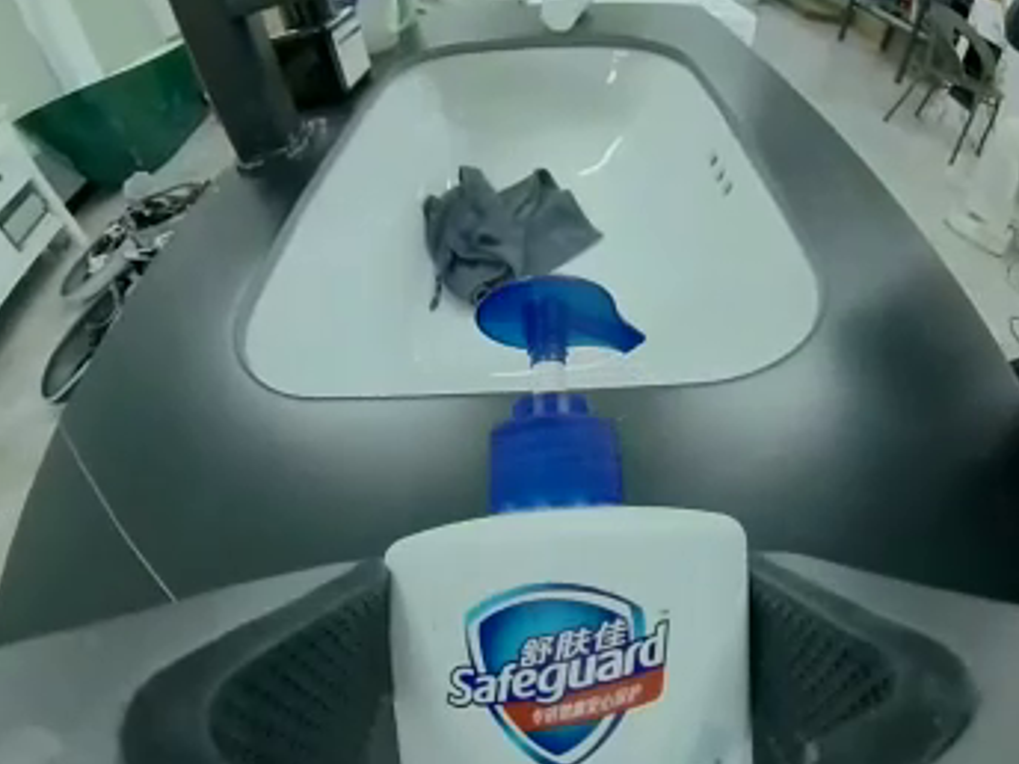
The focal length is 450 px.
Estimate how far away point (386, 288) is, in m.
0.34
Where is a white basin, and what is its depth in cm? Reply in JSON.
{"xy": [700, 259], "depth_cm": 31.7}
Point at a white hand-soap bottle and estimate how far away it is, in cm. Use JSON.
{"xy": [573, 629], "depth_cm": 6.4}
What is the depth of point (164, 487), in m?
0.14
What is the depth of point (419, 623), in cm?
7.0
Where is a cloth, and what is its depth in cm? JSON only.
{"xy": [487, 238], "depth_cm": 39.4}
